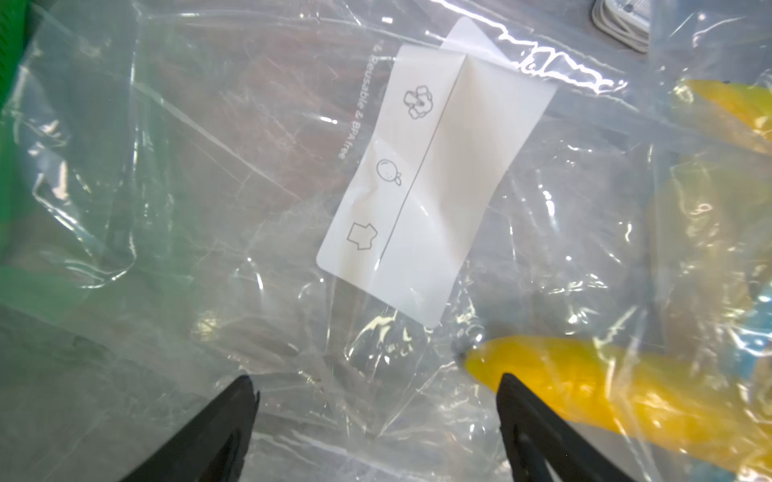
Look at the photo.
Question: How far forward, along the gripper's axis, is the white label from the tips of the jaws?
A. 1.2 in
B. 2.2 in
C. 4.3 in
Answer: C

Question: L/R offset to the white label from the tips?
A. right: 1.3 in
B. left: 1.3 in
Answer: A

